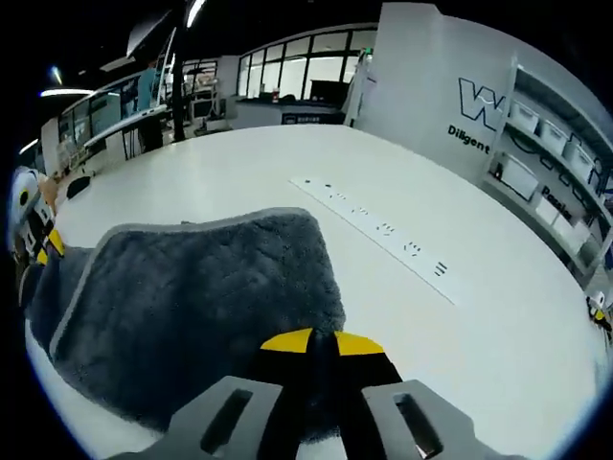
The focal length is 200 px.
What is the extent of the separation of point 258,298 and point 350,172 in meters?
0.317

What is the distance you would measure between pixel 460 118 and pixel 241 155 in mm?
2313

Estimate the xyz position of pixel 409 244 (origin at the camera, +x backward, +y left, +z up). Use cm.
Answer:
(-22.7, -11.2, -0.7)

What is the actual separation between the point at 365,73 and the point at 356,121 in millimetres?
661

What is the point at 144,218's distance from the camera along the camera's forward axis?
197 millimetres

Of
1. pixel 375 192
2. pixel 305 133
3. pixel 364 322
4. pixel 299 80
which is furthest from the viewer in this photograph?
pixel 299 80

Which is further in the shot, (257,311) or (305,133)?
(305,133)

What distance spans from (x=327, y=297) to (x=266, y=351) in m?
0.059

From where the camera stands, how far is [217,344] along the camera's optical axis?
0.096 metres

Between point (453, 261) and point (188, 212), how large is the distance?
0.344 metres

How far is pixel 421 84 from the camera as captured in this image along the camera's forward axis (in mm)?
1551

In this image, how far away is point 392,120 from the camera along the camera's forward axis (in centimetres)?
198.4

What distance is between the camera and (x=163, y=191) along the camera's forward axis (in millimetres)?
251

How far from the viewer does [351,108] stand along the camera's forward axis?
194.4 centimetres

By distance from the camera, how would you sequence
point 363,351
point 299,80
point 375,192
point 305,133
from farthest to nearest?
point 299,80, point 305,133, point 375,192, point 363,351

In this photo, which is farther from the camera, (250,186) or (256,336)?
(250,186)

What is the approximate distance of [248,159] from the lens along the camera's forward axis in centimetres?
36.6

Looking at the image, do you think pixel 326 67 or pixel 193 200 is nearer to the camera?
pixel 193 200

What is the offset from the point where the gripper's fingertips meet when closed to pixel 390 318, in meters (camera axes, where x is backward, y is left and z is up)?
(-0.022, -0.049, -0.010)

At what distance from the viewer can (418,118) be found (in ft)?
5.907

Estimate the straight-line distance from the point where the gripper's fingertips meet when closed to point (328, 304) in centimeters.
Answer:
1.3

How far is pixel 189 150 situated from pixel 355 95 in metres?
2.139

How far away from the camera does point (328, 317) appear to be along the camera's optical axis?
0.404ft

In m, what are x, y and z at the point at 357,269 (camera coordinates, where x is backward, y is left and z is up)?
(-0.187, -0.038, -0.029)

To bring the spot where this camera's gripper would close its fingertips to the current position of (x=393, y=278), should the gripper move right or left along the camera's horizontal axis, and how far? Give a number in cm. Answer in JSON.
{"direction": "right", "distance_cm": 6.2}

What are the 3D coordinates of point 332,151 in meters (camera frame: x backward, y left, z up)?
(-0.466, -0.039, 0.214)

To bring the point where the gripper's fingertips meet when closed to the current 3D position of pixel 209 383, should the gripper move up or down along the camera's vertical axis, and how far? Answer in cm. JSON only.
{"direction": "down", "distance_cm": 2.9}
